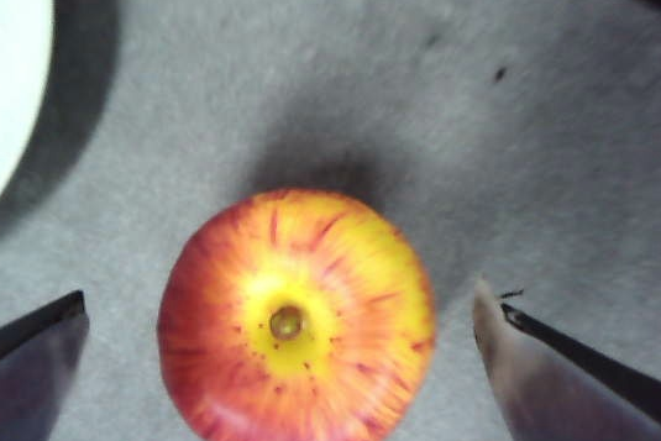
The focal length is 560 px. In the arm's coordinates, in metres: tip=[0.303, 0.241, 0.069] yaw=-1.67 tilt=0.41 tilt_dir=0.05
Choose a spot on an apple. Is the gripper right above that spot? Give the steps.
Apple: pixel (297, 321)
Spot straight below the gripper: (286, 307)
Gap right in the image ≈ 0.003 m
Gap up in the image ≈ -0.004 m
Image right, in the arm's axes = (cos(yaw), sin(yaw)) = (cos(-1.67), sin(-1.67)) = (-0.099, -0.995)
Image up, in the arm's axes = (-sin(yaw), cos(yaw)) = (0.995, -0.099)
Move = gap right · image right + gap up · image up = 0.003 · (-0.099, -0.995) + (-0.004) · (0.995, -0.099) = (-0.004, -0.003) m
Target = tip + move = (0.303, 0.241) + (-0.004, -0.003) = (0.299, 0.238) m
Distance to move = √((-0.004)² + (-0.003)²) = 0.005 m
Lined up (within 0.02 m)? 0.005 < 0.02, so yes
